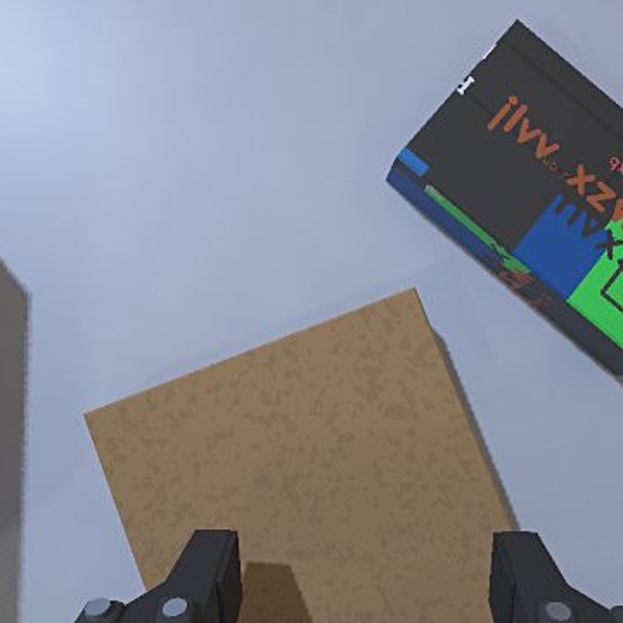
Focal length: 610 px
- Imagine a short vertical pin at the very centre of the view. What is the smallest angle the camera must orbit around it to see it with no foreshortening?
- About 83 deg
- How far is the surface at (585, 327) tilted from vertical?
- About 1 deg
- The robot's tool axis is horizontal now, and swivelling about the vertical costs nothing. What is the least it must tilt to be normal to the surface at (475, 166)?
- About 90 deg
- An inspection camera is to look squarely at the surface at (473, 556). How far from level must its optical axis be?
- About 90 deg
